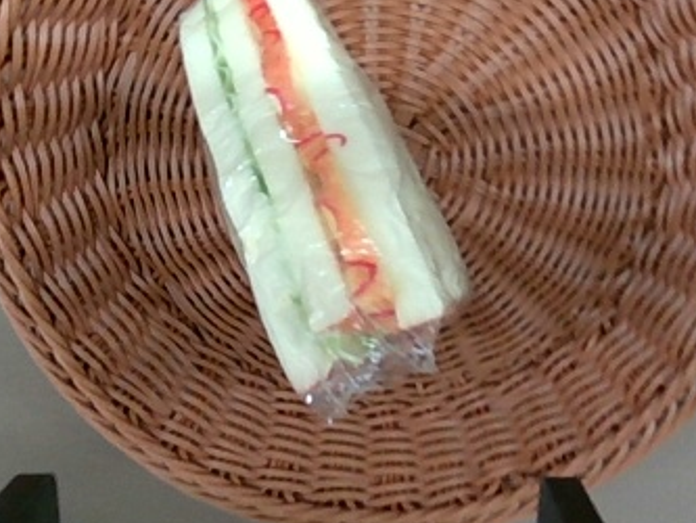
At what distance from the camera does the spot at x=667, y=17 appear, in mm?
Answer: 283 mm from the camera.
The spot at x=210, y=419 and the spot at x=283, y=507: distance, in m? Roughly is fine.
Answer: Around 0.05 m, point to point.
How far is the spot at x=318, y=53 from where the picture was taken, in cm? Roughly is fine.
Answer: It's 25 cm away.
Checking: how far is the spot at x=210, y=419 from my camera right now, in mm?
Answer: Around 335 mm.
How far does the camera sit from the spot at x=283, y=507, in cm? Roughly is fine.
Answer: 32 cm from the camera.
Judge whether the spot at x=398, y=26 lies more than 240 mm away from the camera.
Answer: yep
